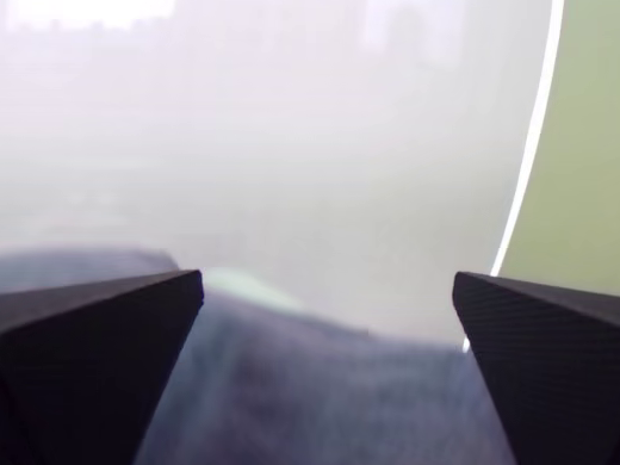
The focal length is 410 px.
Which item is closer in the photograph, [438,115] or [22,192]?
[22,192]

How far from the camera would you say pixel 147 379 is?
0.079m

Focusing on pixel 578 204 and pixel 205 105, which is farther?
pixel 578 204

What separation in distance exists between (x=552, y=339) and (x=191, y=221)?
44.0 centimetres

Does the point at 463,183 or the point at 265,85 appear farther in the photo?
the point at 463,183

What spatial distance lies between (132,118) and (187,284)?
356mm

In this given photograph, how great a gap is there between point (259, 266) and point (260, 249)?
0.079 ft

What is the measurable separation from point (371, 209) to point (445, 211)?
4.69 inches

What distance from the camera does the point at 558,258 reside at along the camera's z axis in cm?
64.6

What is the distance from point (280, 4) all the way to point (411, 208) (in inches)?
12.27

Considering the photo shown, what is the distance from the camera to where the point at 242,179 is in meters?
0.458

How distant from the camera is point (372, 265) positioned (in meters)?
0.566

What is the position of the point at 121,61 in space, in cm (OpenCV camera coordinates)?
(-19.7, -16.8, 36.1)

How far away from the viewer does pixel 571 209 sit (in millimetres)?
602

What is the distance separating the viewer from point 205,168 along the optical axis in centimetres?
44.0

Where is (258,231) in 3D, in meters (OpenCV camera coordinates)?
(-0.062, 0.000, 0.493)

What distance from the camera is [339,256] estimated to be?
0.543 meters

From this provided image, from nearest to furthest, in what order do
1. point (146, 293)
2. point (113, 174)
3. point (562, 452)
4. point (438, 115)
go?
point (562, 452) < point (146, 293) < point (113, 174) < point (438, 115)

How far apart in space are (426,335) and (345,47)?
491 mm

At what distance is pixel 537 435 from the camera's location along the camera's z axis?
0.213ft

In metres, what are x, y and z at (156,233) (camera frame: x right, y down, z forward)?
(-0.179, 0.004, 0.457)

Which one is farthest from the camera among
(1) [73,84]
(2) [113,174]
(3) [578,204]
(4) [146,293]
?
(3) [578,204]

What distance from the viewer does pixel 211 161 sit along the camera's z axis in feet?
1.439
